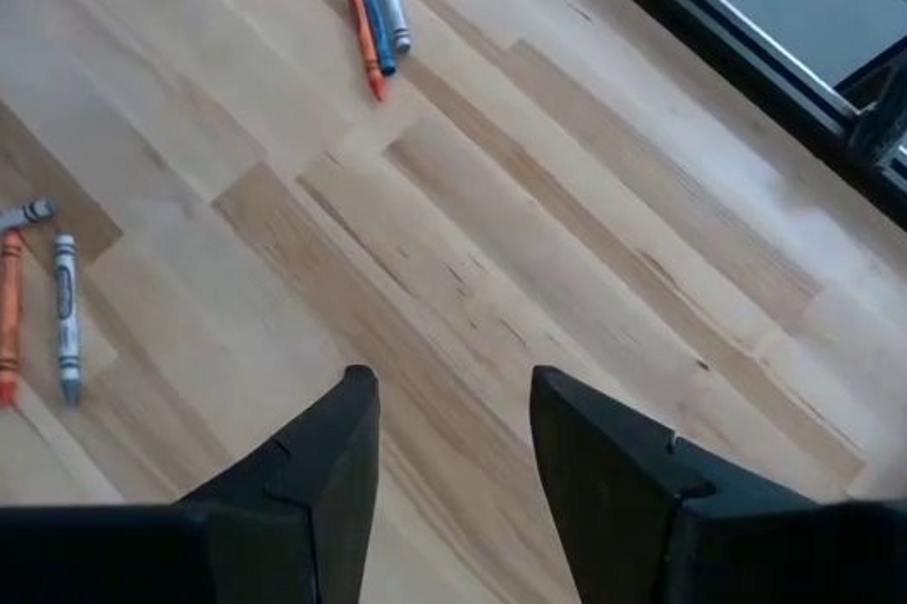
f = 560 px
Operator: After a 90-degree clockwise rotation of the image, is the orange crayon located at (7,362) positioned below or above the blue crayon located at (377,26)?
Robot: Above
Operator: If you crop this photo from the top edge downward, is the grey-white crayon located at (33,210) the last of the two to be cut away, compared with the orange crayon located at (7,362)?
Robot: No
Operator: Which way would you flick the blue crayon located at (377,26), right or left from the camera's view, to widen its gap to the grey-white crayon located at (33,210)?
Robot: Right
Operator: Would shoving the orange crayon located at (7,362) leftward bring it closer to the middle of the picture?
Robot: No
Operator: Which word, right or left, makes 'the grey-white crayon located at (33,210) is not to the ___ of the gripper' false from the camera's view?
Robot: Left
